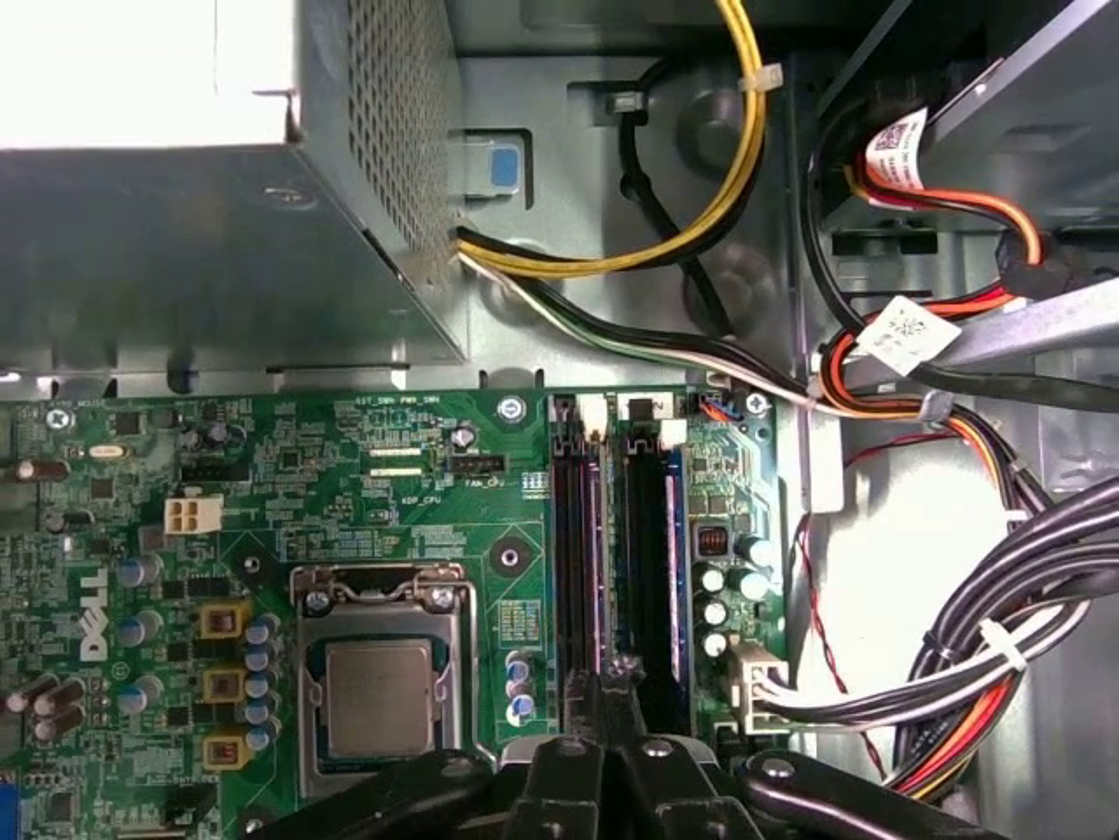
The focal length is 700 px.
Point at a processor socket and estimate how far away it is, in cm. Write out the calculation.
Position in the image: (376, 672)
Opposite edges: (377, 641), (380, 759)
Apparent size = sqrt((380 - 377)^2 + (759 - 641)^2) = 118 px
Real size ≈ 3.3 cm
Depth = focal length * real size / apparent size = 700 * 3.3 / 118 = 19.6 cm
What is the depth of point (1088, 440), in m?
0.163
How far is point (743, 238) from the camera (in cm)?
21.9
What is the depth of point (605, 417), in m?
0.199
